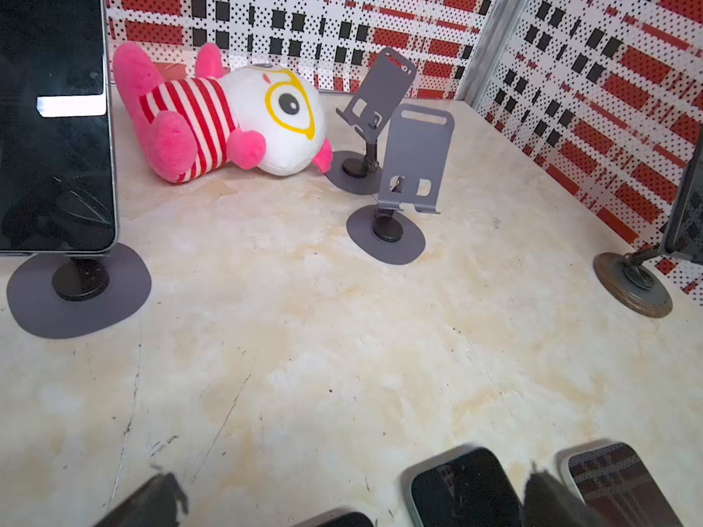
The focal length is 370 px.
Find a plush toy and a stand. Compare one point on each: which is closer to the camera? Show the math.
Plush toy: at (247, 116), depth ≈ 34.3 cm
Stand: at (70, 296), depth ≈ 24.8 cm
Depths: 24.8 < 34.3
Closer to the camera: stand
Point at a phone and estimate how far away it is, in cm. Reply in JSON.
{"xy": [16, 21], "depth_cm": 18.0}
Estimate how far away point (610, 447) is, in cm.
27.5
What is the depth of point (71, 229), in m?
0.207
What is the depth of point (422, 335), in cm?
31.2
